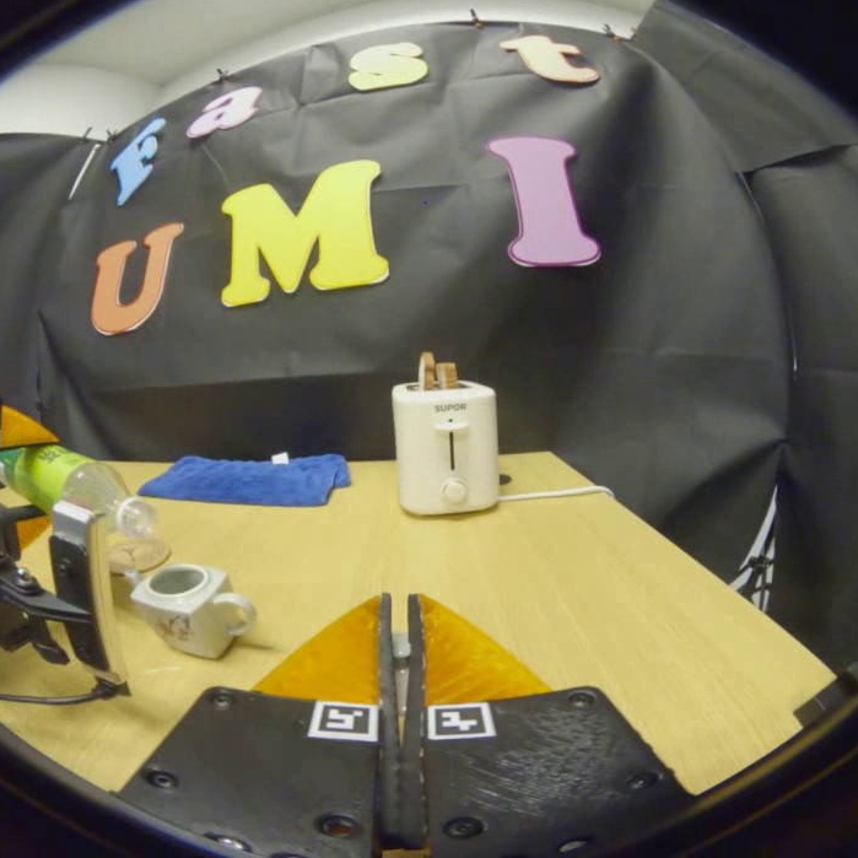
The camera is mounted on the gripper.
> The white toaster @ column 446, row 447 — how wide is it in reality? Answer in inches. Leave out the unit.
4.8
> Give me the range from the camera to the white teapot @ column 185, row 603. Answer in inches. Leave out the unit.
8.3
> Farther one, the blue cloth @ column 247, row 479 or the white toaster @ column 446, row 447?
blue cloth
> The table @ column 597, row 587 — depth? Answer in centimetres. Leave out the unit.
29.2
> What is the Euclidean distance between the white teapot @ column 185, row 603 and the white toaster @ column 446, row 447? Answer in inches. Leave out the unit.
13.5
